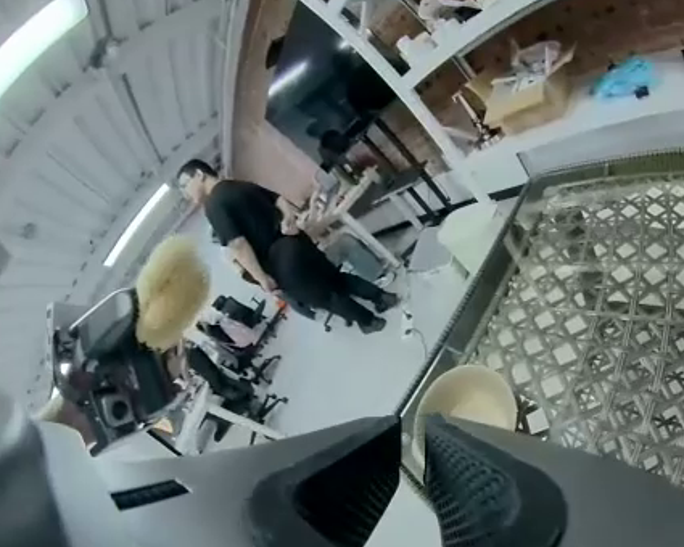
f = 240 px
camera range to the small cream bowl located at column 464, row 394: 0.23 metres
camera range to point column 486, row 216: 0.88 metres
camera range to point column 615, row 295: 0.16 metres
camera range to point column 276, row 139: 2.80 metres
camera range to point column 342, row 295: 1.65 metres
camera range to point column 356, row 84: 1.09 metres
